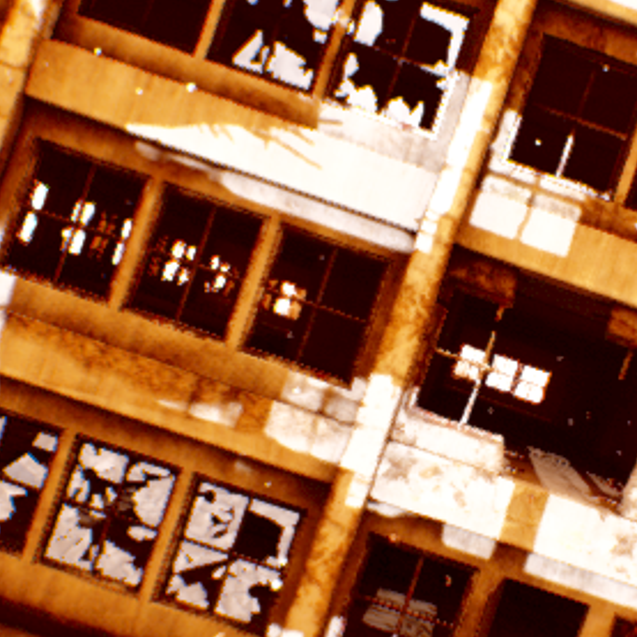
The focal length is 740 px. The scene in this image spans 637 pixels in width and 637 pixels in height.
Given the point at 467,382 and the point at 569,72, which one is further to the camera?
the point at 467,382

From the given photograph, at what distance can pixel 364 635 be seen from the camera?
10369 millimetres

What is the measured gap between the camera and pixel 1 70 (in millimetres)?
9260

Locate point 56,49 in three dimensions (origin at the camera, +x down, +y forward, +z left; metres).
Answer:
(-2.93, 9.23, 2.72)

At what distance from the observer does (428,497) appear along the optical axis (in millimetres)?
8101

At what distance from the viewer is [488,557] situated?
8.04 metres

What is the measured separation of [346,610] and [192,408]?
2.89 meters

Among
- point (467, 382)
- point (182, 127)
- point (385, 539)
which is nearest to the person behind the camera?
point (385, 539)

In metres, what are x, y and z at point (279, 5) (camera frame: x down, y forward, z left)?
(-5.01, 12.72, 0.45)

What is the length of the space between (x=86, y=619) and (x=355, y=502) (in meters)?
3.38

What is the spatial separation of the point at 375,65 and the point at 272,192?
5.85m

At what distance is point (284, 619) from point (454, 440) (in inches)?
111

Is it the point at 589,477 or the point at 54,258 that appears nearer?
the point at 589,477

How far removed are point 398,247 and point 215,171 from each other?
7.36 ft

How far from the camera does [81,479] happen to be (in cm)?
1421

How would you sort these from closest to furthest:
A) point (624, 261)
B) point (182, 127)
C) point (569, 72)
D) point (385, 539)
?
1. point (624, 261)
2. point (385, 539)
3. point (182, 127)
4. point (569, 72)

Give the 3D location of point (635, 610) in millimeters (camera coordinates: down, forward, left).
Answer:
(3359, 7661, -3627)

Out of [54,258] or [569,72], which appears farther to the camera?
[54,258]

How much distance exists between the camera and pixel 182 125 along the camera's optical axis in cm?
891

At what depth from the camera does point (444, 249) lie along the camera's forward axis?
26.5ft

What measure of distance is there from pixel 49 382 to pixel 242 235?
1548cm

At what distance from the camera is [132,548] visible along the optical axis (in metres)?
11.5

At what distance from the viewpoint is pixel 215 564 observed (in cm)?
1169
